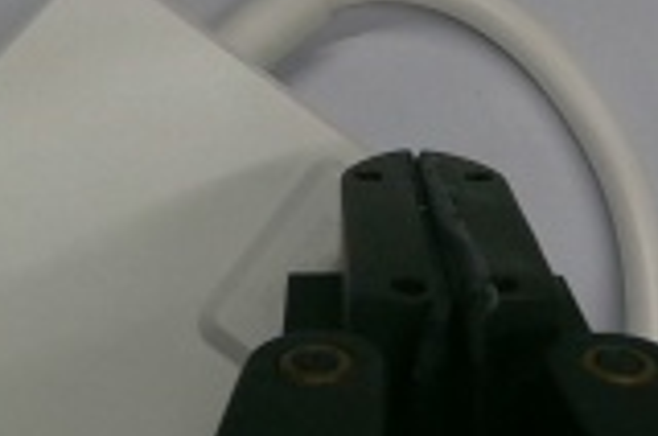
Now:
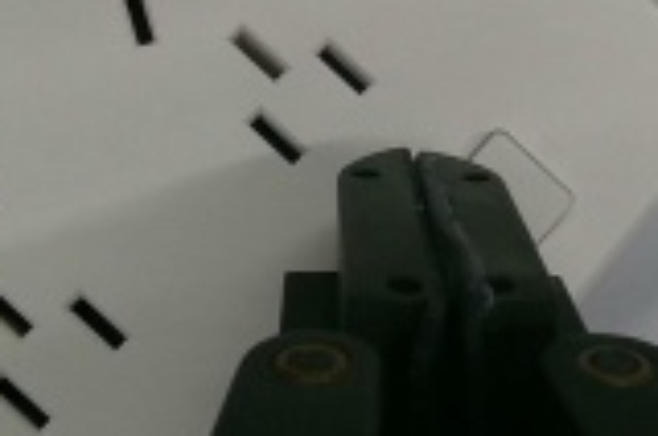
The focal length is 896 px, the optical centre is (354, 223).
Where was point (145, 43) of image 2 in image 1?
out of view
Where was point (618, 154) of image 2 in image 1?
out of view
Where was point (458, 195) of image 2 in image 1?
on the gripper
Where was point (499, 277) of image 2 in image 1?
on the gripper
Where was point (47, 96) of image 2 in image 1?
out of view
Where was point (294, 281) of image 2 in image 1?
on the gripper
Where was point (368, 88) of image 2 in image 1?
out of view
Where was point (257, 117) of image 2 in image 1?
out of view
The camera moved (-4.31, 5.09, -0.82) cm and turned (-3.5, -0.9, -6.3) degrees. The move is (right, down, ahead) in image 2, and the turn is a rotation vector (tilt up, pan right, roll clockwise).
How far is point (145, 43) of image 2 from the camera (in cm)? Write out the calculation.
Same point in image 1: out of view, so can't triangulate
Estimated depth: about 11.4 cm
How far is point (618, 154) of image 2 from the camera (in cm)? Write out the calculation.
Same point in image 1: out of view, so can't triangulate
Estimated depth: about 11.9 cm
